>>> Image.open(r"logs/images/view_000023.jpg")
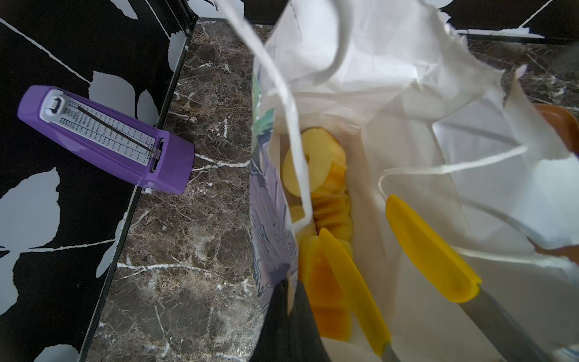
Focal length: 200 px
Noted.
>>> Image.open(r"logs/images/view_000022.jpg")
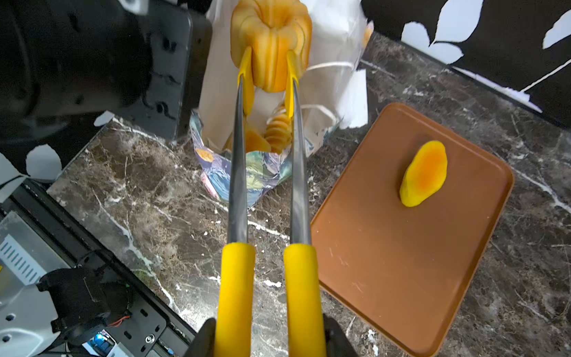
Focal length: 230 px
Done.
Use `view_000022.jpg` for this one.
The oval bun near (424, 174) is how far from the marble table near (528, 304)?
They're about 26.6 cm apart.
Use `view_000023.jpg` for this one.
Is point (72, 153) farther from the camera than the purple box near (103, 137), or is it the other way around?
Point (72, 153) is further.
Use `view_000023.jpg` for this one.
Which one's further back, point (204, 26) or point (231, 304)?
Point (204, 26) lies farther out.
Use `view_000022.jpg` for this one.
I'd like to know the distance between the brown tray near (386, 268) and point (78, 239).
Just about 57.7 cm.
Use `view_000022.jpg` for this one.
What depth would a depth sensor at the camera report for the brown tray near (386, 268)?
41.4 cm.
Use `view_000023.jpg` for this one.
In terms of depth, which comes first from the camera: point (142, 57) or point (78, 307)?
Looks like point (78, 307).
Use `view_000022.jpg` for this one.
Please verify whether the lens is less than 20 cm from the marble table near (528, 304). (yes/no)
No.
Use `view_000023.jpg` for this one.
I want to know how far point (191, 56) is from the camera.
Maybe 45.6 cm.
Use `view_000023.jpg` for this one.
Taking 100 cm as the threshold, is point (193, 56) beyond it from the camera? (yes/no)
No.
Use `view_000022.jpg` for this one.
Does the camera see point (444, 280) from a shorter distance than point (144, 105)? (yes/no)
No.
